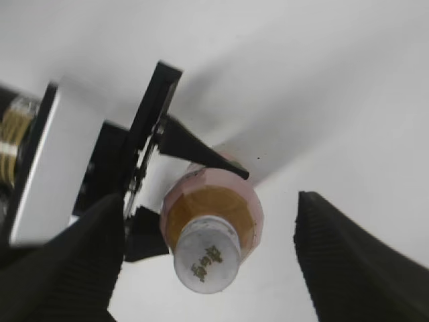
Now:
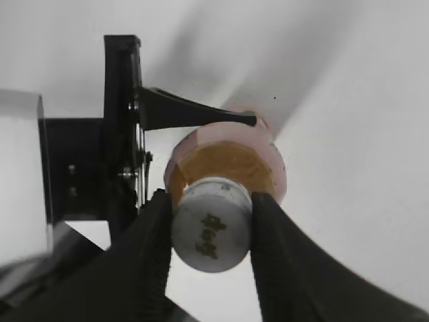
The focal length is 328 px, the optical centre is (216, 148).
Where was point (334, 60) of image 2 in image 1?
[317, 145]
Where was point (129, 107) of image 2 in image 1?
[153, 129]
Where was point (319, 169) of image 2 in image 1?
[275, 231]
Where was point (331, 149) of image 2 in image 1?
[290, 218]
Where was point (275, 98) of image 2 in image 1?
[259, 158]
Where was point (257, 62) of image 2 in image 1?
[255, 122]
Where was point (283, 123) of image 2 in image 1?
[259, 181]
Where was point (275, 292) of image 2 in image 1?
on the gripper
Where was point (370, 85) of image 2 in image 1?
[338, 176]
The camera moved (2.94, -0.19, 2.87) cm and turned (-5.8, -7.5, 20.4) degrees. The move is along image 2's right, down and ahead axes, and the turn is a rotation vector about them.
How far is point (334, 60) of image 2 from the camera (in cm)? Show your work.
Match in image 1: (317, 145)
Lens distortion: small
Corrected for the turn = (317, 145) rotated by (5.8, 7.5, -20.4) degrees = (353, 66)
Shift in x = 353 − 334 = 19 px
Pixels from centre = 353 − 216 = 137 px
Depth = (focal length × move right − pixels from centre × move ahead) ÷ shift = (328 × 2.94 − 137 × 2.87) ÷ 19 = (964.32 − 393.19) ÷ 19 = 571.13 ÷ 19 = 30.1 cm
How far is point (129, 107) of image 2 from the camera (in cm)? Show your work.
Match in image 1: (153, 129)
Lens distortion: small
Corrected for the turn = (153, 129) rotated by (5.8, 7.5, -20.4) degrees = (187, 112)
Shift in x = 187 − 129 = 58 px
Pixels from centre = 187 − 216 = -29 px
Depth = (focal length × move right − pixels from centre × move ahead) ÷ shift = (328 × 2.94 − (-29) × 2.87) ÷ 58 = (964.32 − (-83.23)) ÷ 58 = 1047.55 ÷ 58 = 18.1 cm
